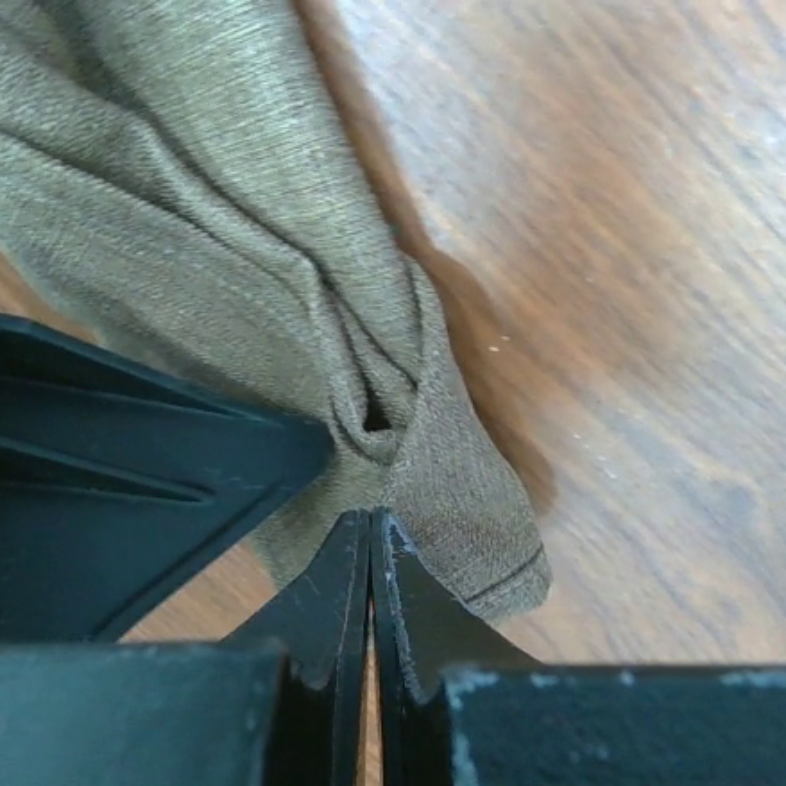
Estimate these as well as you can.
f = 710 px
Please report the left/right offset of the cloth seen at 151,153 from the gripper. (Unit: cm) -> left: 5
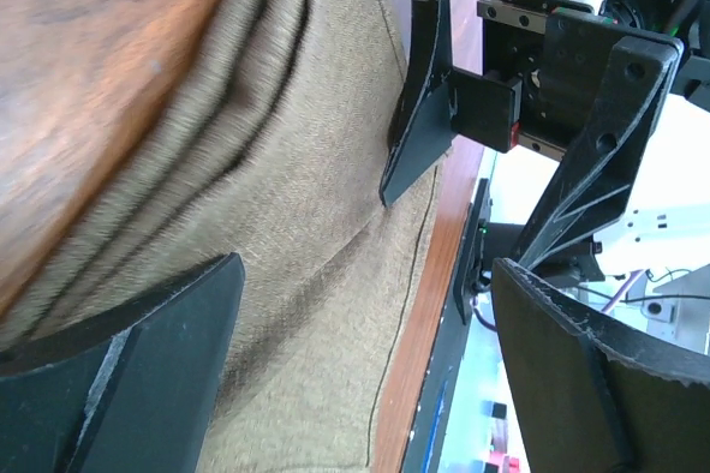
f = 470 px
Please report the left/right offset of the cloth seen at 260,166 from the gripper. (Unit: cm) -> left: 4
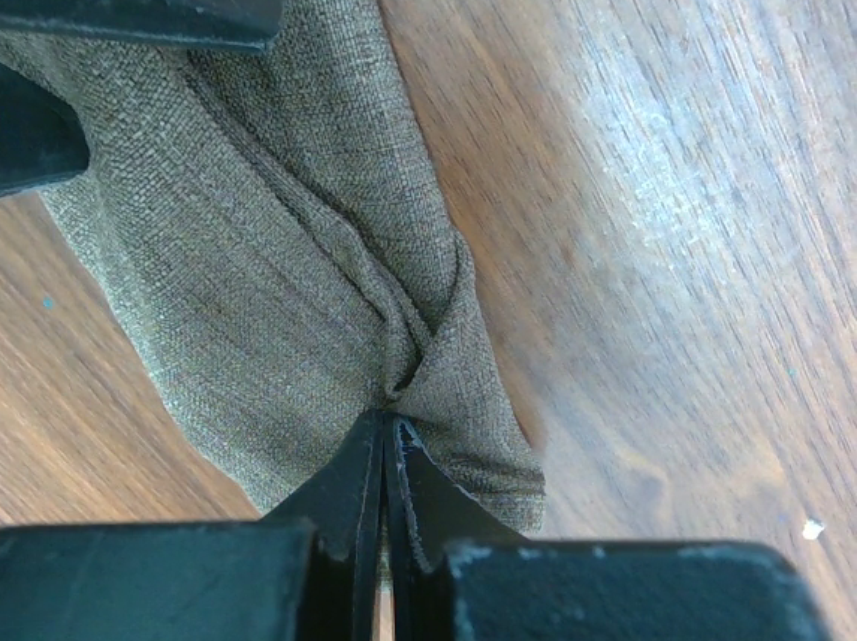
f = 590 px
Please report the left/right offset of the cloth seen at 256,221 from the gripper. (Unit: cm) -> left: 3
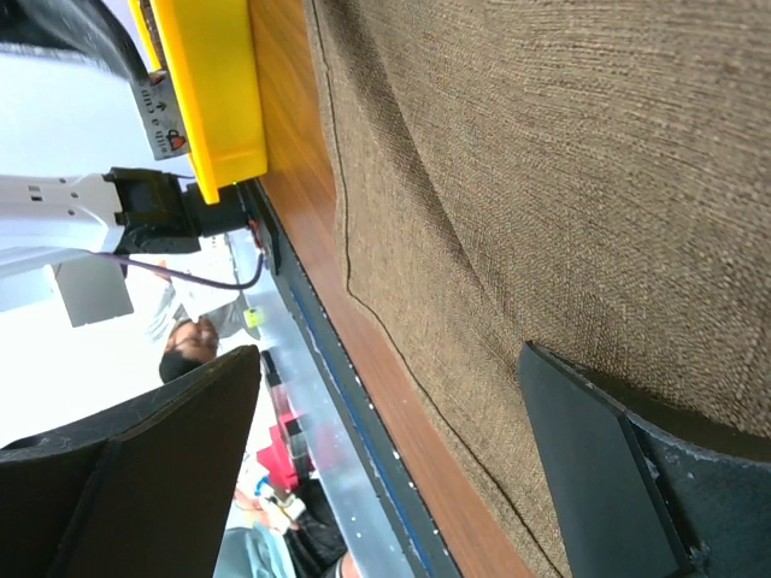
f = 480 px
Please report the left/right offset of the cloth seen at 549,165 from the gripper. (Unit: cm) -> right: 4
